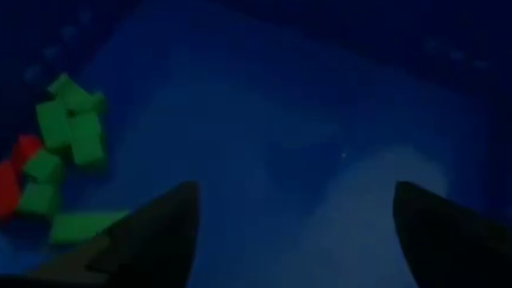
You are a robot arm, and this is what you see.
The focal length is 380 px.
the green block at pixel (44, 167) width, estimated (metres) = 0.036
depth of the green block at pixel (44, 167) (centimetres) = 38.7
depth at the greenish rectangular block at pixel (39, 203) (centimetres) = 36.7
